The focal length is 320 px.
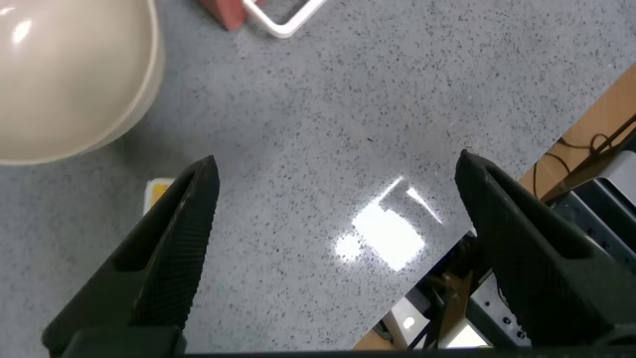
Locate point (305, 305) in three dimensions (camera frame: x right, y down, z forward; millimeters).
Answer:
(-7, 141, 353)

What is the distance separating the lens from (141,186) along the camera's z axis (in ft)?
1.095

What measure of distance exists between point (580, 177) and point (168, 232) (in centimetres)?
54.8

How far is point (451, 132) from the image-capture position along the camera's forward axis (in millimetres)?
365

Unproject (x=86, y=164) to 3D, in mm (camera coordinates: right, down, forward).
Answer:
(-232, -14, 328)

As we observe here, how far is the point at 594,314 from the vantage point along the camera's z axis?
2.42 inches

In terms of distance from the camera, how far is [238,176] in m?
0.343

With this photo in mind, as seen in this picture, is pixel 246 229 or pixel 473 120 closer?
pixel 246 229

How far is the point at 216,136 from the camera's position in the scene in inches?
13.39

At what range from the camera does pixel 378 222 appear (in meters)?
0.359

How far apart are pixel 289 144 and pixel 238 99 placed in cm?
7.2

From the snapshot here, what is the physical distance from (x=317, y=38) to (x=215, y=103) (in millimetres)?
131

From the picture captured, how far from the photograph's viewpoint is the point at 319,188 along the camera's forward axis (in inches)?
13.86

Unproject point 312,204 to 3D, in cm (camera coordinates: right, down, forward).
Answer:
(0.1, 2.9, 35.2)

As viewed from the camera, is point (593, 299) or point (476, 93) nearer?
point (593, 299)

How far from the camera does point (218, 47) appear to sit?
1.109 feet

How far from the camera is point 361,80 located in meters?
0.354

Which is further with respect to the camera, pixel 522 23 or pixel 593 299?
pixel 522 23

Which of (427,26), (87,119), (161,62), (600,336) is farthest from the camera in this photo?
(427,26)

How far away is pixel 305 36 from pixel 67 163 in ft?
0.924

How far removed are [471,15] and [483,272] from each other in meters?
0.326

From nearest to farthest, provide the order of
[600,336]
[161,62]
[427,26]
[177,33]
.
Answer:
[600,336] → [161,62] → [177,33] → [427,26]

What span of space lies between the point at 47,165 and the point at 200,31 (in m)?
0.209
